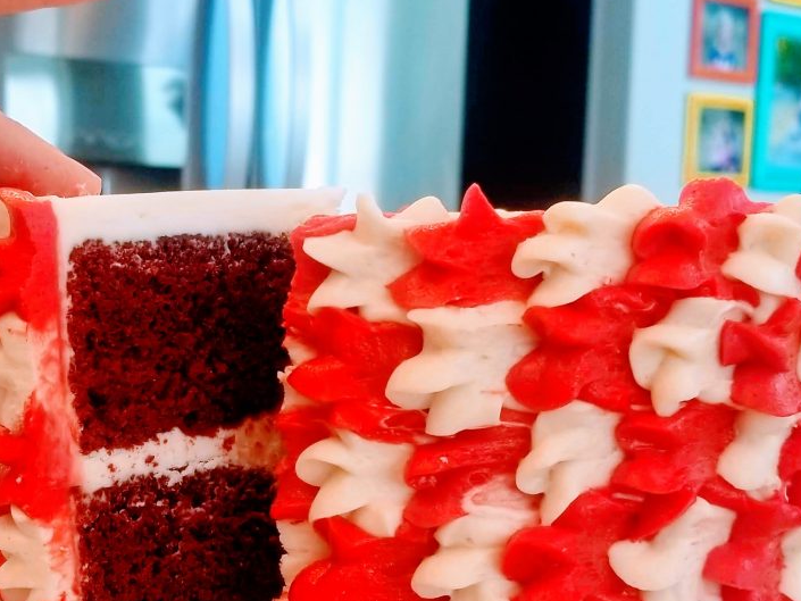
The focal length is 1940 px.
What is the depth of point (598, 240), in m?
0.481
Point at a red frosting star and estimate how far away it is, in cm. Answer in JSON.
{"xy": [587, 350], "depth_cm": 48.3}
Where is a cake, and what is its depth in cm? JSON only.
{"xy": [431, 451], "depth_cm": 49.1}
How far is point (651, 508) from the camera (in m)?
0.489
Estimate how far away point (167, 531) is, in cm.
54.5
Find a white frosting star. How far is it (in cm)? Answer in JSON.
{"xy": [461, 366], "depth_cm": 48.4}
